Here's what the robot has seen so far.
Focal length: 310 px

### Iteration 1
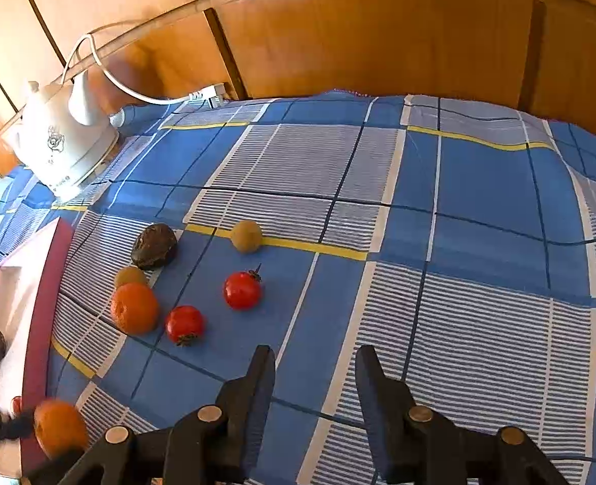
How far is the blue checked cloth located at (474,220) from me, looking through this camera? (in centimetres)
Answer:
20.8
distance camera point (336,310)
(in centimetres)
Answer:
19.4
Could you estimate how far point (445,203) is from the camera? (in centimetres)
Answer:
22.2

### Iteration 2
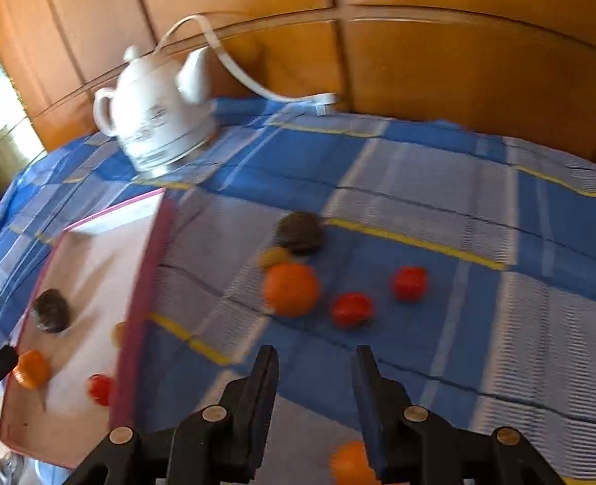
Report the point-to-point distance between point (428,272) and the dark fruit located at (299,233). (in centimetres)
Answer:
10.9
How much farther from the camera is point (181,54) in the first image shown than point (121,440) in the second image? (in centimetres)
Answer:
32.6

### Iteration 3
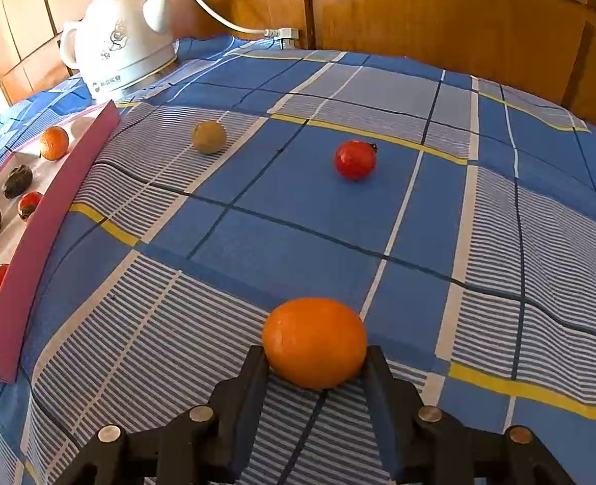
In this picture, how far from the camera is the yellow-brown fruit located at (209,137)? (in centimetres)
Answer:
21.3
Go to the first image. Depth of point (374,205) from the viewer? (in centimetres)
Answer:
23.6
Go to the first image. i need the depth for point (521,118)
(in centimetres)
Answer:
26.0
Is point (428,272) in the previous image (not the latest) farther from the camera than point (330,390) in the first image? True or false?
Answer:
True.
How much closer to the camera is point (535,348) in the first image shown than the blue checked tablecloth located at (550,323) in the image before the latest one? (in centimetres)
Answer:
3.0
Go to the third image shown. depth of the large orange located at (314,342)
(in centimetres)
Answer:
10.4
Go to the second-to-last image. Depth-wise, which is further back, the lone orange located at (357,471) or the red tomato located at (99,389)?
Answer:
red tomato
